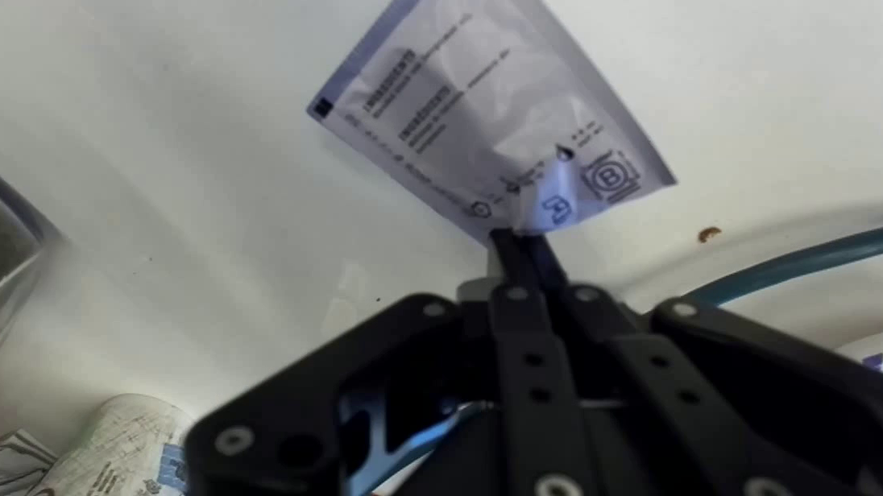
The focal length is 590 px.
Q: Before I do anything, I need to know how wide the small grey sachet @ (489,85) is.
A: My estimate is 7.4 cm.
